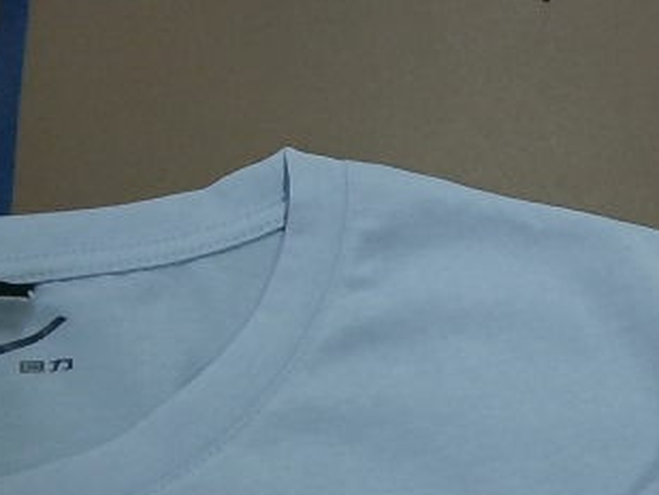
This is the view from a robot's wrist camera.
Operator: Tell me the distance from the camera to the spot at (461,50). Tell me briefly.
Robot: 346 mm from the camera.
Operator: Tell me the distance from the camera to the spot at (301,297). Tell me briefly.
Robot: 284 mm from the camera.
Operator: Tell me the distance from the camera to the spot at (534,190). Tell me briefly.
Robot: 310 mm from the camera.
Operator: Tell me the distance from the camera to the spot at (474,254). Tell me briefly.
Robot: 293 mm from the camera.
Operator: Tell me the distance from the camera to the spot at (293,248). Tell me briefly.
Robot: 293 mm from the camera.
